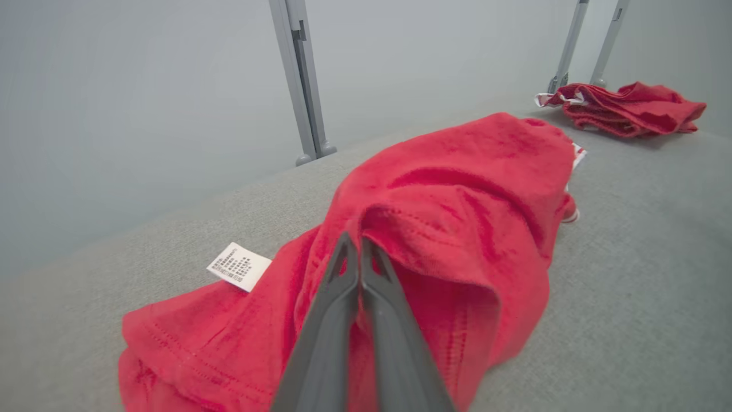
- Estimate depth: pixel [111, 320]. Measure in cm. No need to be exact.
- Around 20 cm
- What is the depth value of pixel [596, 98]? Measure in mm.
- Around 346 mm
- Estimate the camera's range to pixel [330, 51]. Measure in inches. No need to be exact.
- Around 23 in
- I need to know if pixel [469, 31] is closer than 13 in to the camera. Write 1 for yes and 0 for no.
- 0
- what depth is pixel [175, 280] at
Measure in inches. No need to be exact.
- Around 9 in
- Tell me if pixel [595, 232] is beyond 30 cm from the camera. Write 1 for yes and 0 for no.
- 0
